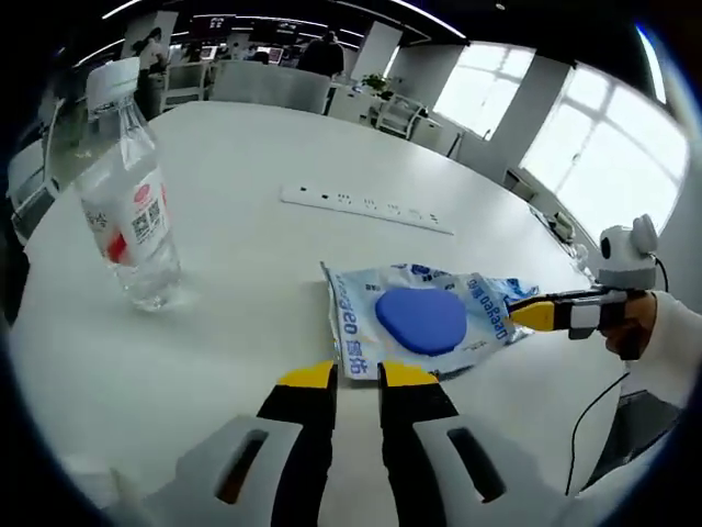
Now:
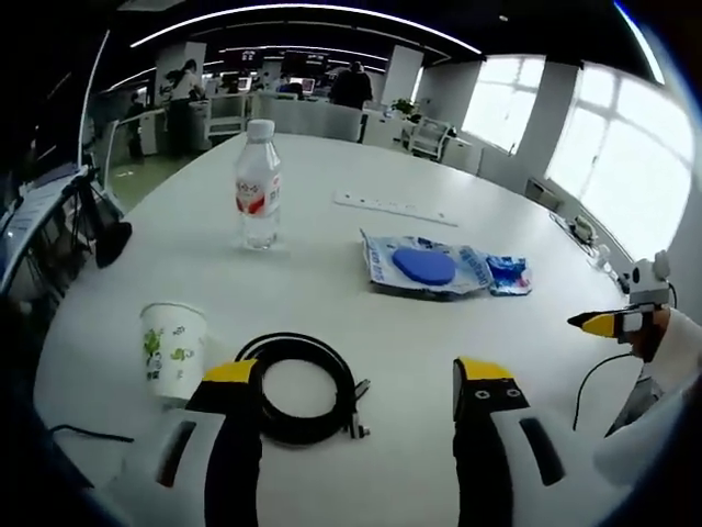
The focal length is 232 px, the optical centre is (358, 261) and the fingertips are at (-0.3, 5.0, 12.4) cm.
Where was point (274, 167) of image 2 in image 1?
[133, 166]
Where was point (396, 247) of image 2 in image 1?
[381, 288]
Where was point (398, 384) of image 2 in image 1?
out of view
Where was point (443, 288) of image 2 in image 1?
[455, 359]
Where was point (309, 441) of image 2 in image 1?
out of view
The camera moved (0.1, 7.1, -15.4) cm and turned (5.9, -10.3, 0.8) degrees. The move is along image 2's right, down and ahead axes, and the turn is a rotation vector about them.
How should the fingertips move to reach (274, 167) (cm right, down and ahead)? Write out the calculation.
Same point in image 1: (133, 166)
Lens distortion: too large to triangulate
Depth: about 24.2 cm
Right of the camera: about -9.7 cm
Down from the camera: about -10.9 cm
Offset = (right, down, depth) - fingertips = (-9.7, -10.9, 24.2) - (-0.3, 5.0, 12.4) = (-9.4, -15.9, 11.8) cm
Would closing now pinch that exact spot? no
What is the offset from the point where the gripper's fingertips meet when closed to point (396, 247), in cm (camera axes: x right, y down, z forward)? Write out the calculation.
Same point in image 1: (381, 288)
Lens distortion: small
Corrected for the turn = (381, 288) rotated by (-5.9, 10.3, -0.8) degrees = (426, 313)
Shift in y = 313 - 247 = 66 px
Pixels from centre = 313 - 261 = 52 px
Depth = (focal length * move down - pixels from centre * move ahead) / shift = (232 * 7.1 - 52 * (-15.4)) / 66 = (1647.2 - (-800.8)) / 66 = 2448 / 66 = 37.1 cm
Right of the camera = (x - centre x) * depth / focal length = (396 - 358) * 37.1 / 232 = 6.1 cm
Down from the camera = (y - centre y) * depth / focal length = (247 - 261) * 37.1 / 232 = -2.2 cm
Offset = (right, down, depth) - fingertips = (6.1, -2.2, 37.1) - (-0.3, 5.0, 12.4) = (6.4, -7.2, 24.7) cm
Would closing now pinch that exact spot? no
